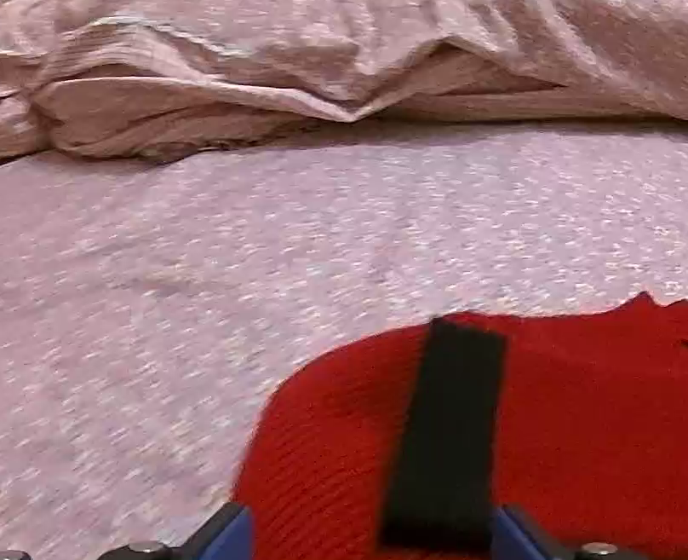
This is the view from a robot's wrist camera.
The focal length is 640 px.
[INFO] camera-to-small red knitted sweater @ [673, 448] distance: 9.6 inches
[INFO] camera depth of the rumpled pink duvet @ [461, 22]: 20.6 inches
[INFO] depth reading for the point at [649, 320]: 12.7 inches
